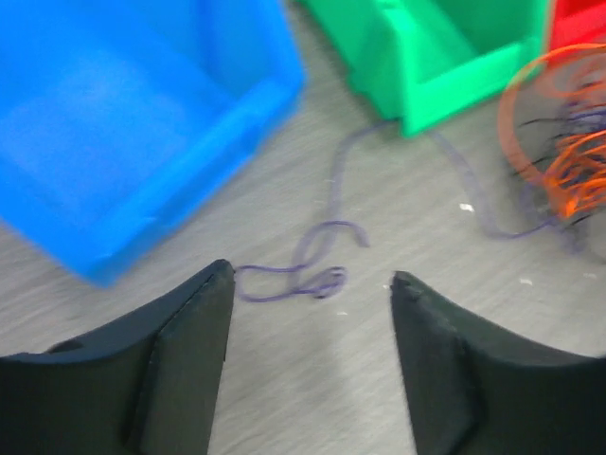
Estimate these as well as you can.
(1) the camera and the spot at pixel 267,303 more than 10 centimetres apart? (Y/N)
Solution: Y.
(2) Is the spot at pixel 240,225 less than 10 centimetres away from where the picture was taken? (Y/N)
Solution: N.
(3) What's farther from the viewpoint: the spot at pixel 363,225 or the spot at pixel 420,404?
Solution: The spot at pixel 363,225.
